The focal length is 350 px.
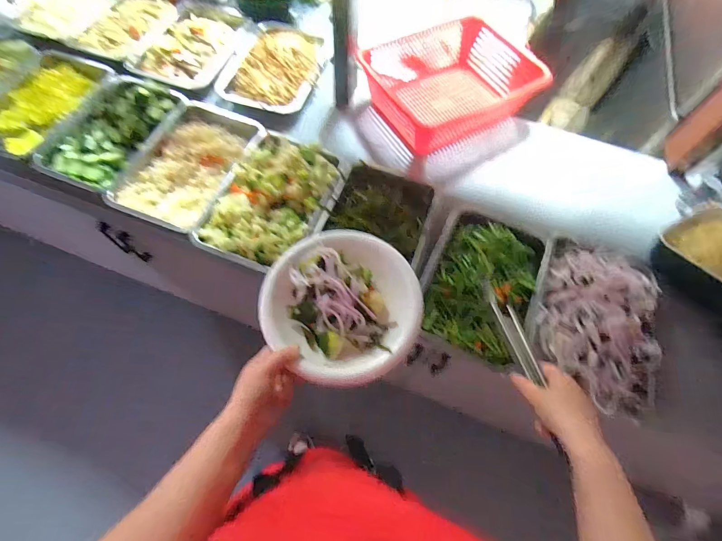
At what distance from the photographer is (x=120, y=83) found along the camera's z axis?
0.780 m

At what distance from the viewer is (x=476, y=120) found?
2.696 ft

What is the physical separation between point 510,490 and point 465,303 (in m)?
0.413

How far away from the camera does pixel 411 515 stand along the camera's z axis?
271 millimetres

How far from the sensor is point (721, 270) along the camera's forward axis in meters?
0.577

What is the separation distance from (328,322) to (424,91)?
652mm

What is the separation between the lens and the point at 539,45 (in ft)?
3.928

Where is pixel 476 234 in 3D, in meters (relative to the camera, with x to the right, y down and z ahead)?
(0.220, -0.068, 0.672)

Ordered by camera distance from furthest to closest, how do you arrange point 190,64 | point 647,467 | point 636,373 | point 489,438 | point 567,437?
point 647,467 → point 190,64 → point 489,438 → point 636,373 → point 567,437

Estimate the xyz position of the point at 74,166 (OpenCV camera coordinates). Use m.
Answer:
(-0.568, -0.205, 0.700)

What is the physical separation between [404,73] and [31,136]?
2.798 feet

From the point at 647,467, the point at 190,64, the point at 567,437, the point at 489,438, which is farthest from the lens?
the point at 647,467

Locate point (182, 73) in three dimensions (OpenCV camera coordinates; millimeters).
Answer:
(-425, -468, 841)

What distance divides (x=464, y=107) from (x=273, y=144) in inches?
17.85

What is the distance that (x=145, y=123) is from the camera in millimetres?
756

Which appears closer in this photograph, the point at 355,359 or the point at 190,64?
the point at 355,359

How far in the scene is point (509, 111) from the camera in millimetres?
813

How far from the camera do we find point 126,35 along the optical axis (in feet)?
2.786

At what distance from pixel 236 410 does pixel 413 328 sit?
0.234 metres

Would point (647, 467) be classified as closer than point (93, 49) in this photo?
No

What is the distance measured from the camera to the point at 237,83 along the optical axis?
81.3 cm

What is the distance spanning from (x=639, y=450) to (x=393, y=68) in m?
1.551

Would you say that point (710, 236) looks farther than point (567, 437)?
Yes
